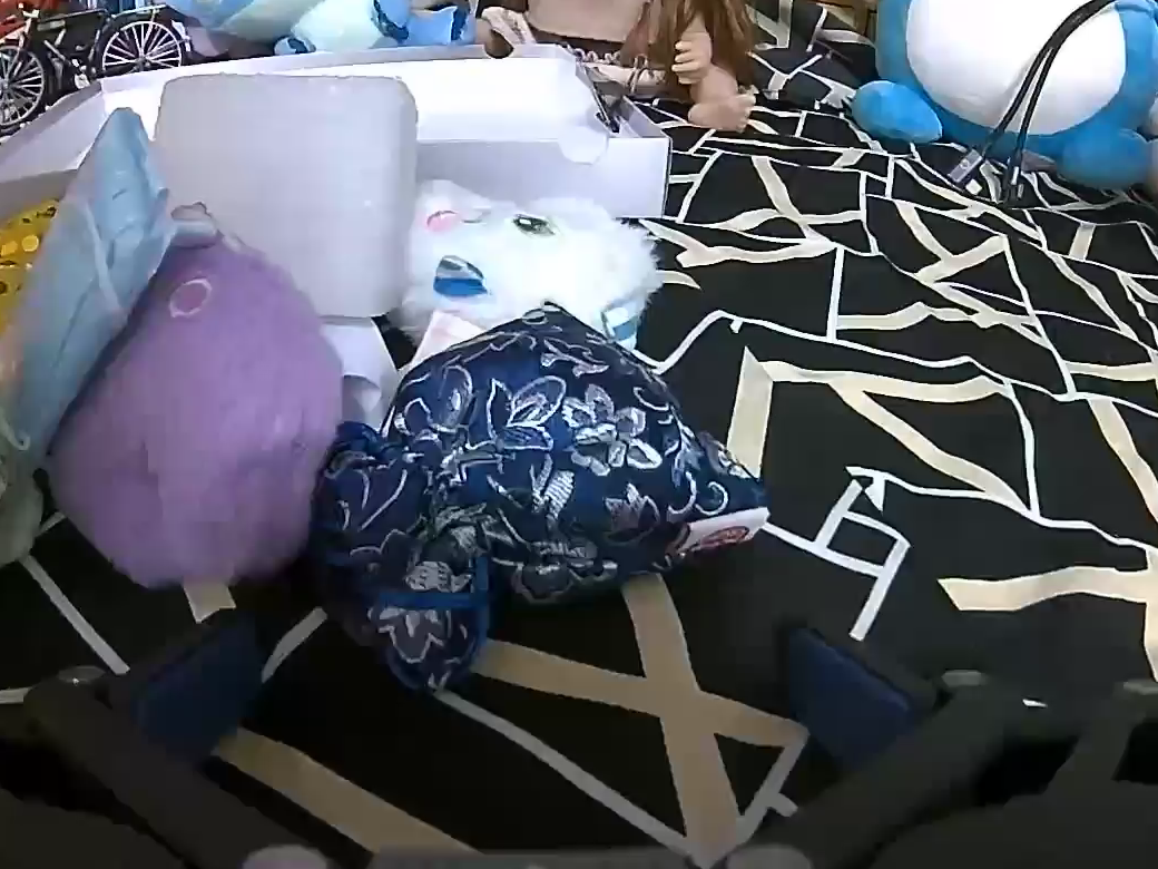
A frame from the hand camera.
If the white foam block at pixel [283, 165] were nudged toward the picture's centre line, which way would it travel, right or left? right
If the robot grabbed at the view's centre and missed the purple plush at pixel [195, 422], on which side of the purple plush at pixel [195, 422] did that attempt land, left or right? right
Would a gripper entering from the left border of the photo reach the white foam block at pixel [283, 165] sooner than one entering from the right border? yes
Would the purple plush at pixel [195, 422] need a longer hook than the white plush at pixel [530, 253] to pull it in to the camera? no
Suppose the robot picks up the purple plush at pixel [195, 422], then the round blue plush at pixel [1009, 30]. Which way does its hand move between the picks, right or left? right
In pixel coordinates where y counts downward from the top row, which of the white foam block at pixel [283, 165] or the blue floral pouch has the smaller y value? the white foam block
